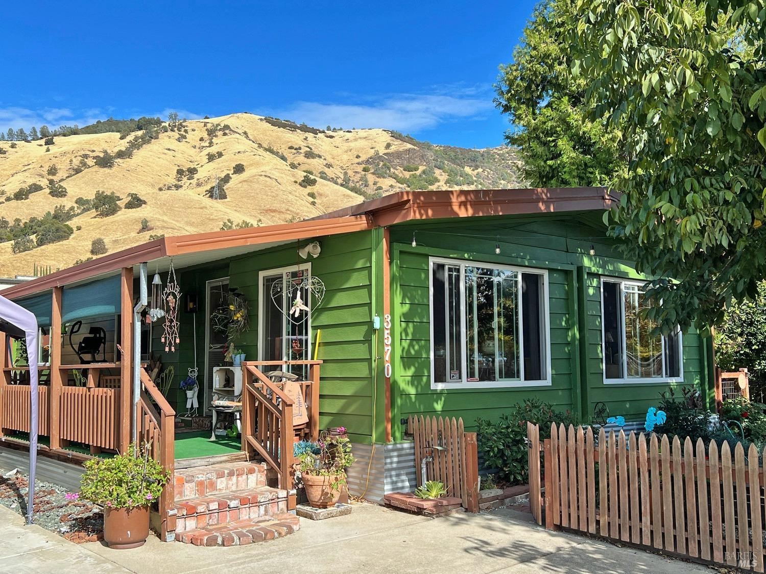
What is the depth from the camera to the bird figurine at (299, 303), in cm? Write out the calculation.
Edge pixels: (297, 290), (308, 312)
Real span across the view ≈ 28.7 cm
Span in pixels = √((308 - 297)² + (312 - 290)²) = 25 px
Focal length ≈ 660 px
Depth = focal length · real span / span in pixels = 660 · 28.7 / 25 = 757.7 cm
